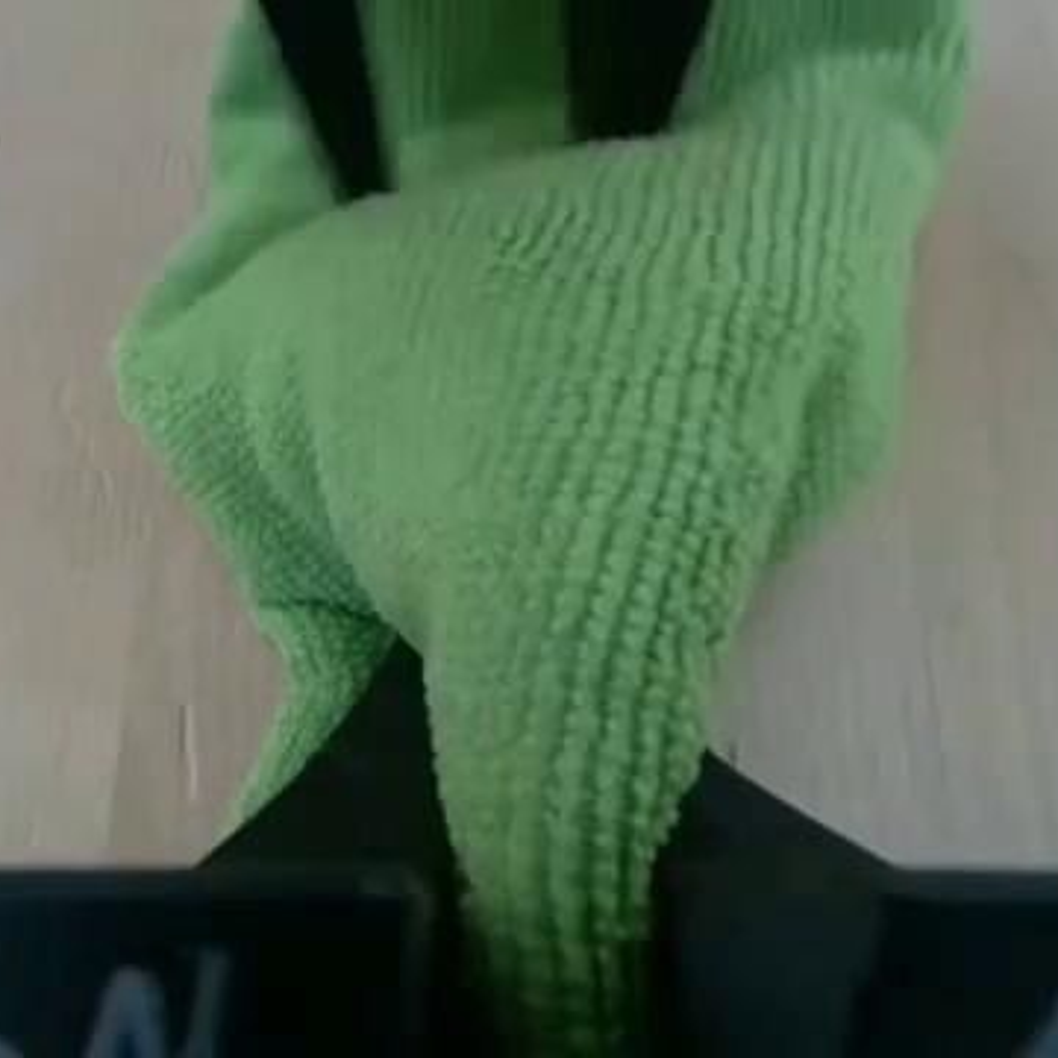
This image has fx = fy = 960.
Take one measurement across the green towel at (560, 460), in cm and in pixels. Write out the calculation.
Physical size ~ 7.6 cm
Opposite edges: (141, 308), (793, 545)
Size in the image = sqrt((793 - 141)**2 + (545 - 308)**2) = 694 px
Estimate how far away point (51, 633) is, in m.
0.102
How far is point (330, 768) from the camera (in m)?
0.072
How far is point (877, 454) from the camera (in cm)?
9.2
